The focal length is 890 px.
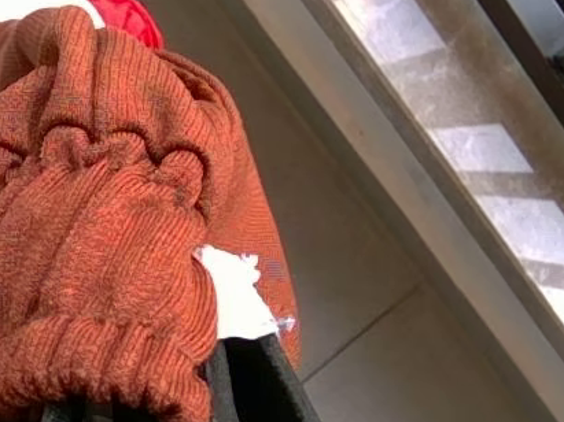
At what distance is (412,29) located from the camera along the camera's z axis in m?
0.786

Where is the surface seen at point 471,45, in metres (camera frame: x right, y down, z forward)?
(0.149, -0.133, 0.796)

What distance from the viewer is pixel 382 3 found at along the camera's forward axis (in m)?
0.776

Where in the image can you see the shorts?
(28, 278)

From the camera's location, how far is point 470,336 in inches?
44.87

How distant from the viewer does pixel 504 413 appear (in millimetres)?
1161

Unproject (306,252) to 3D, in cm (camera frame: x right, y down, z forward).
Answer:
(2.5, 5.0, 107.6)

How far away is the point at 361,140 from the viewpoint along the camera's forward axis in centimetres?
95.6

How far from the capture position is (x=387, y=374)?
111.6 centimetres

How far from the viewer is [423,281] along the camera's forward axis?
112.3 centimetres

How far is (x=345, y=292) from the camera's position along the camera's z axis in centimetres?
109.5
